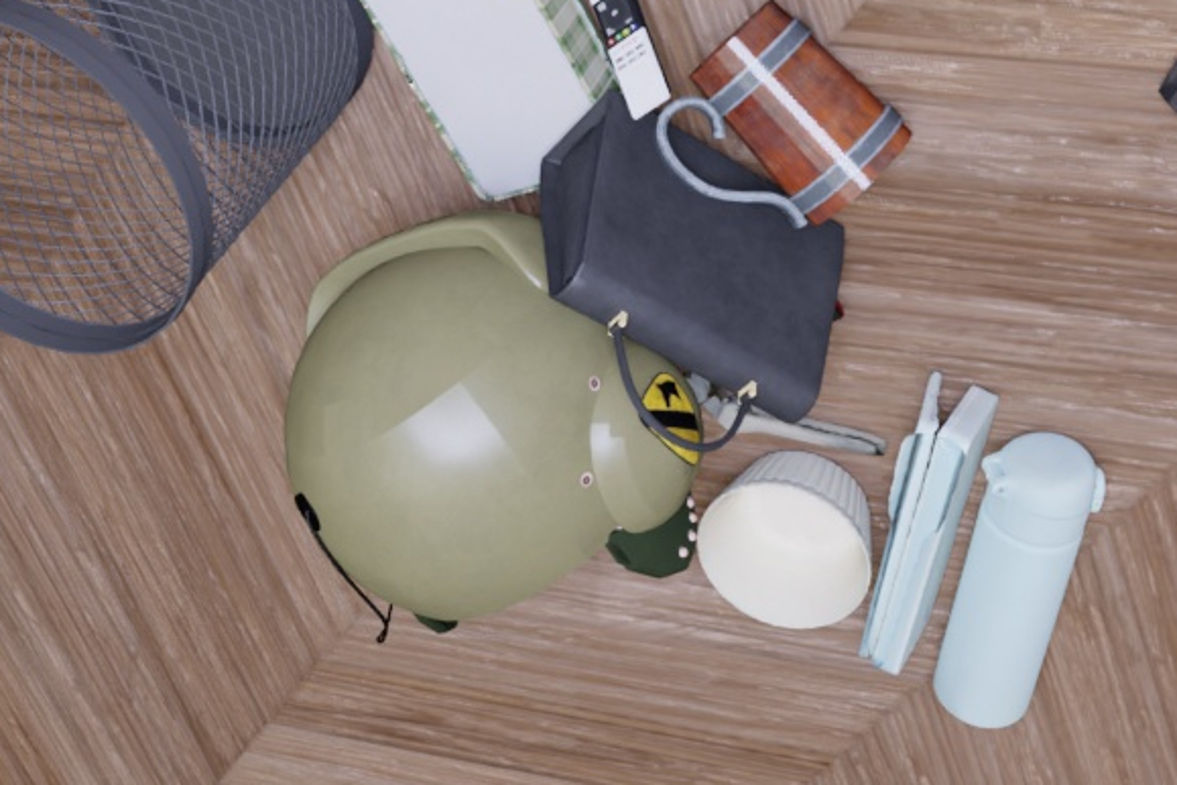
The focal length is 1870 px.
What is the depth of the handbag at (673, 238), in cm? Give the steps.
Edges: (540, 171), (831, 332)
Real size parallel to the image plane ≈ 18.6 cm
Apparent size = √((831 - 540)² + (332 - 171)²) = 333 px
Depth = focal length · real size / apparent size = 1870 · 18.6 / 333 = 104.5 cm
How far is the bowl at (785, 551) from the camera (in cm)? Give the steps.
Edges: (785, 450), (785, 629)
Real size parallel to the image plane ≈ 11.7 cm
Apparent size = 629 - 450 = 179 px
Depth = focal length · real size / apparent size = 1870 · 11.7 / 179 = 122.2 cm
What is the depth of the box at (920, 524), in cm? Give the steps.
Edges: (974, 384), (880, 670)
Real size parallel to the image plane ≈ 19.1 cm
Apparent size = √((974 - 880)² + (670 - 384)²) = 301 px
Depth = focal length · real size / apparent size = 1870 · 19.1 / 301 = 118.7 cm
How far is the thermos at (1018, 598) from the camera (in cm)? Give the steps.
Edges: (1054, 432), (985, 729)
Real size parallel to the image plane ≈ 19.4 cm
Apparent size = √((1054 - 985)² + (729 - 432)²) = 305 px
Depth = focal length · real size / apparent size = 1870 · 19.4 / 305 = 118.9 cm
